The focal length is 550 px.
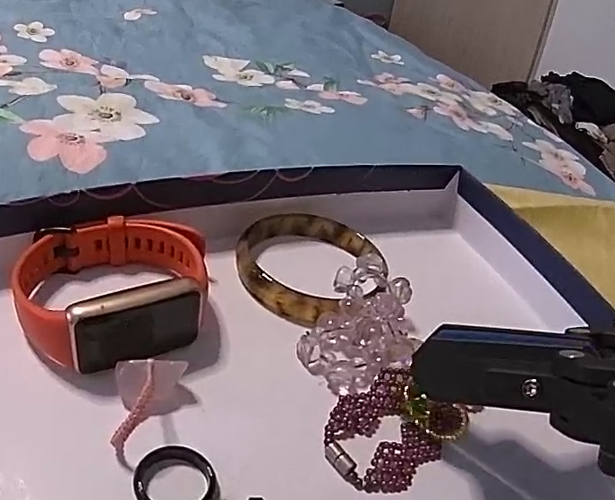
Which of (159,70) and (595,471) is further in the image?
(159,70)

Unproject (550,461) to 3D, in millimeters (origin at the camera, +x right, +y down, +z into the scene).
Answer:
(91, 70, 176)

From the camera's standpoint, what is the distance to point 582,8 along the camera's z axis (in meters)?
1.640

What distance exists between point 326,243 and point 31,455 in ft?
0.510

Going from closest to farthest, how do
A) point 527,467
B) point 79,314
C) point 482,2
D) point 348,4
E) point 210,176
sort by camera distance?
point 79,314 → point 527,467 → point 210,176 → point 482,2 → point 348,4

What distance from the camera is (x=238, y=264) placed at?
0.213 metres

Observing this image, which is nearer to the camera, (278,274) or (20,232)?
(20,232)

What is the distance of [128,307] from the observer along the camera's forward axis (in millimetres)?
154

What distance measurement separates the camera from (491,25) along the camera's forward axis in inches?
79.59

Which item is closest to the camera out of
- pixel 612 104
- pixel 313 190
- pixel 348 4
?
pixel 313 190

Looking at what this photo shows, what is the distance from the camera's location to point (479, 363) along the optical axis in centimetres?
14.2

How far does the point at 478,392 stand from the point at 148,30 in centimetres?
88.4

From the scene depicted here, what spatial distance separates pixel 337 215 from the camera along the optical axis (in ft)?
0.835

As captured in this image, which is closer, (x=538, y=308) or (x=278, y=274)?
(x=278, y=274)

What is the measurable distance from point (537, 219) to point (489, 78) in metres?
2.004

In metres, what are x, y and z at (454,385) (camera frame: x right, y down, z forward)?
(0.042, 0.036, 0.149)

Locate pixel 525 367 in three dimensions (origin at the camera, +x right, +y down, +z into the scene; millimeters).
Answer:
(57, 27, 132)

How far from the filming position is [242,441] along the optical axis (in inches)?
6.06

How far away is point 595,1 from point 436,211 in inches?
72.19

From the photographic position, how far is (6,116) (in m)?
0.407

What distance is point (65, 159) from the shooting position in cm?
38.5

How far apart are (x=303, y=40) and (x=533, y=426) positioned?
89.5 centimetres

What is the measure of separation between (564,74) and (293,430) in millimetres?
1998
